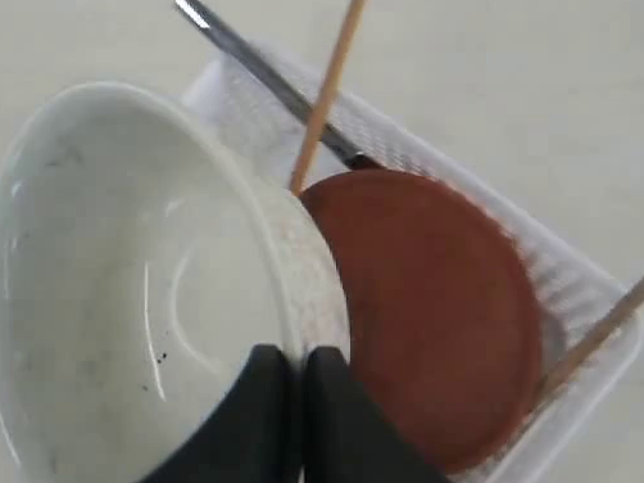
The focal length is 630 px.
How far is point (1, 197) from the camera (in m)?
0.18
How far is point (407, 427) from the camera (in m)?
0.31
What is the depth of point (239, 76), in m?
0.31
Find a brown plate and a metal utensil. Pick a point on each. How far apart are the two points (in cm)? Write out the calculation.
Brown plate: at (444, 310), depth ≈ 29.6 cm
Metal utensil: at (202, 17), depth ≈ 31.3 cm
Gap across the image ≈ 18.3 cm
Depth gap = 31.3 - 29.6 = 1.7 cm
Distance = sqrt(gap across the image^2 + depth gap^2) = sqrt(18.3^2 + 1.7^2) = 18.4 cm
